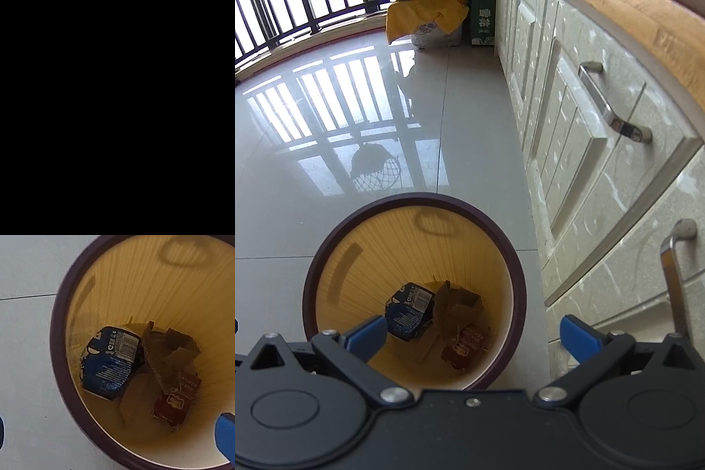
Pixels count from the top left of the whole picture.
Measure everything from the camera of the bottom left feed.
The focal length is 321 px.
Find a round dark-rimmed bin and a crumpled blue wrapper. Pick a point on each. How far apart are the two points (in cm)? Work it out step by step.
Round dark-rimmed bin: pixel (181, 346), depth ≈ 48.2 cm
Crumpled blue wrapper: pixel (110, 363), depth ≈ 45.7 cm
Offset across the image ≈ 11.1 cm
Depth offset = 48.2 − 45.7 = 2.5 cm
Distance = √(offset across the image² + depth offset²) = √(11.1² + 2.5²) = 11.4 cm
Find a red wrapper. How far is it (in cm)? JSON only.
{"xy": [177, 402], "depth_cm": 47.7}
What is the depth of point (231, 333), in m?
0.392
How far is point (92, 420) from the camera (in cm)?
23.6
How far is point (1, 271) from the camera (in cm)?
53.7
